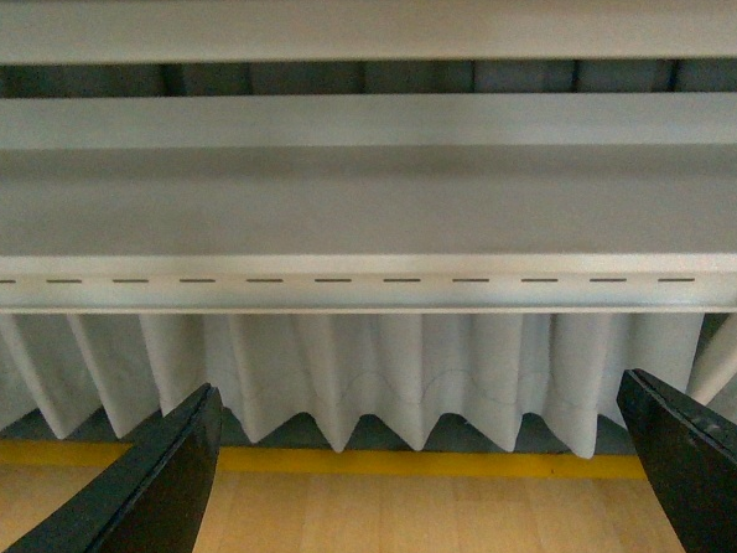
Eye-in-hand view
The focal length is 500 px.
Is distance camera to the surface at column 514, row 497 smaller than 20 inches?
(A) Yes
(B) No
B
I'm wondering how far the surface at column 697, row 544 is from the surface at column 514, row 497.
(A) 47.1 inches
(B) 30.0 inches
B
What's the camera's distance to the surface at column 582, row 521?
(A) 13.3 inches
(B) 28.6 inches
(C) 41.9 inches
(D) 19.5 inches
B
